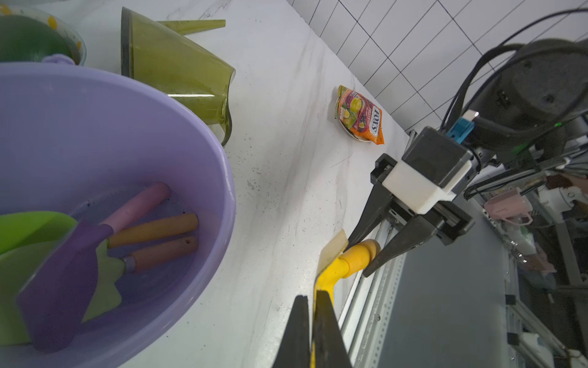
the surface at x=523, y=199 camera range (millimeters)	663
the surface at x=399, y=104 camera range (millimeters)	708
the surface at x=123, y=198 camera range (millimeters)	283
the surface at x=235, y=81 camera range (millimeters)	450
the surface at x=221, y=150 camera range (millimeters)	193
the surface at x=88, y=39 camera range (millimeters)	337
